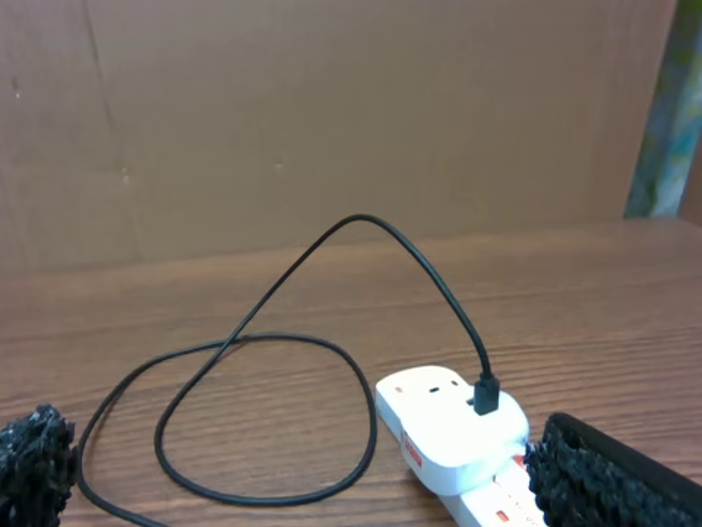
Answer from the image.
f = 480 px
When point [353, 27] and point [180, 349] are compared by camera distance, the farther is point [353, 27].
From point [185, 435] to point [180, 349] it is 11.3 cm.
Between point [555, 354] and point [306, 82], the object deeper in the scene is point [306, 82].
The direct distance between point [306, 82] and point [555, 354] works out to 39.4 cm.
Looking through the camera, point [185, 435] is about 33.7 cm away.
The range from the camera to point [312, 417] is 35.2 cm.
In camera coordinates, point [701, 384] has a depth of 38.1 cm.
